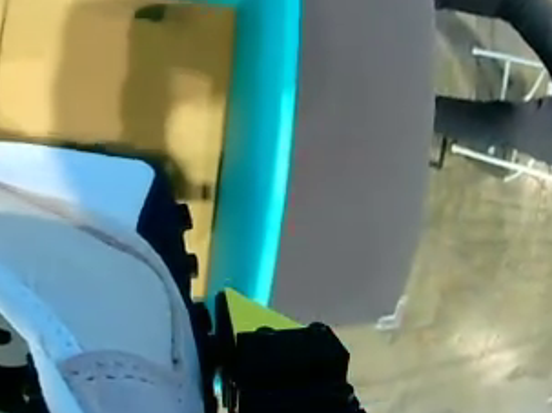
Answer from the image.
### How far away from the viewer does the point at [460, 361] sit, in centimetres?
177.1 centimetres

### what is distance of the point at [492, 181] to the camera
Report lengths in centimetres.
156.0 centimetres

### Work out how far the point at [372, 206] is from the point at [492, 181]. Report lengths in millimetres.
1458 millimetres

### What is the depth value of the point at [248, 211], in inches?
9.9 inches

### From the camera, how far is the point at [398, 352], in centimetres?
156.5 centimetres

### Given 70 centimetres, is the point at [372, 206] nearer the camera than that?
yes

